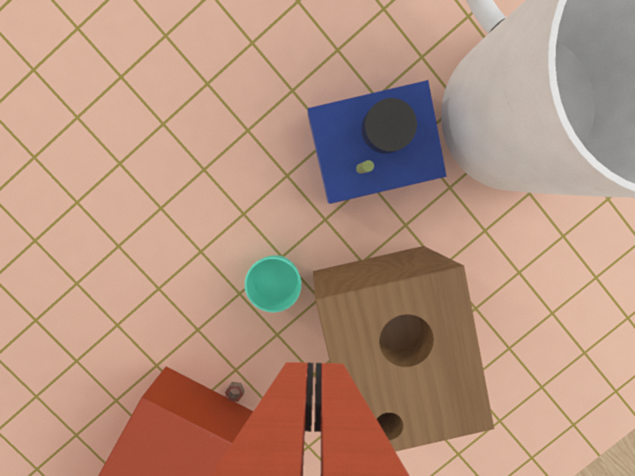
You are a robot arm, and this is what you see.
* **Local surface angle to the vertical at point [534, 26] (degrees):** 0
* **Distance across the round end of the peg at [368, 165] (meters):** 0.005
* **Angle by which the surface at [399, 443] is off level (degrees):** 0
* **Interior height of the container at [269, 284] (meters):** 0.015
